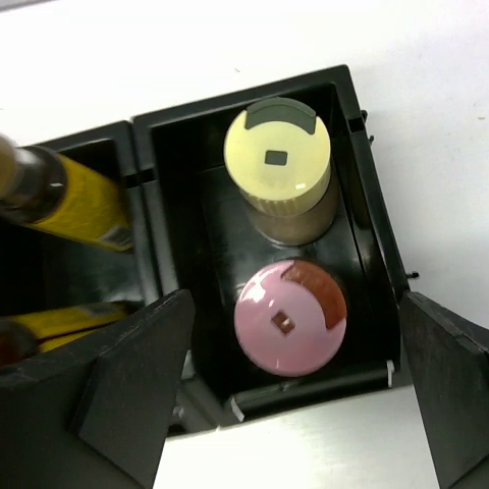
Distance from the claw tips to the pink jar at (289, 328) is estimated at 22 mm.
